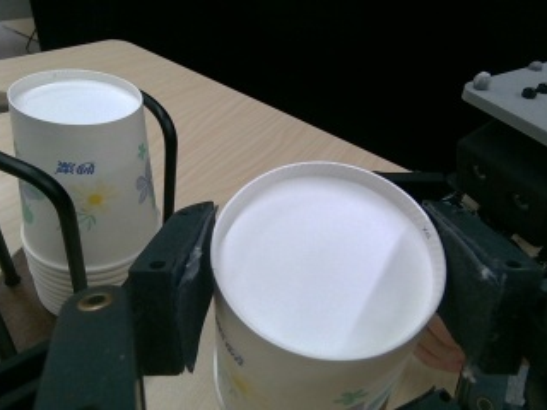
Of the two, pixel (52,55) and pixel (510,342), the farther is pixel (52,55).
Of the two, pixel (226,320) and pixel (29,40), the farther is pixel (29,40).
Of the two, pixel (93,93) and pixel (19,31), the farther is pixel (19,31).
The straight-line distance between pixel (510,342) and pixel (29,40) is 227 centimetres.
